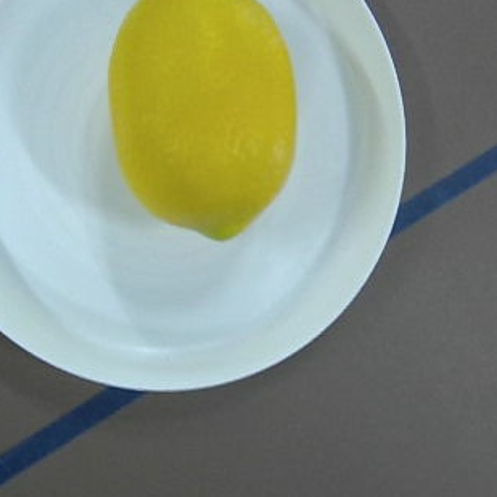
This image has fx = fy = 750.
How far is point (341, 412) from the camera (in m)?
0.301
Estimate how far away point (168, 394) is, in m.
0.288
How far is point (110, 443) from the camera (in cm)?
28.3
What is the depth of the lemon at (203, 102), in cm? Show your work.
Actual span ≈ 6.5 cm
Edge pixels: (110, 102), (295, 102)
Apparent span = 295 - 110 = 185 px
Distance = focal length × actual span / apparent span = 750 × 6.5 / 185 = 26.4 cm
